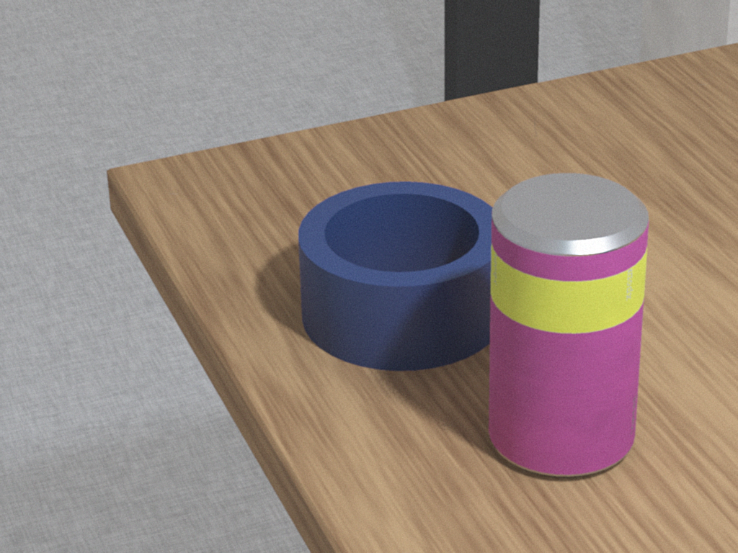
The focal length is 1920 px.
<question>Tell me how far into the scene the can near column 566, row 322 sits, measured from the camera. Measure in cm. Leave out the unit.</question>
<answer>80.1</answer>
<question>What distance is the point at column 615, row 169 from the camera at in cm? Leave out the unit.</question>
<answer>109.0</answer>
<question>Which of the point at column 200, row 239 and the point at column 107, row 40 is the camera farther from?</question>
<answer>point at column 107, row 40</answer>
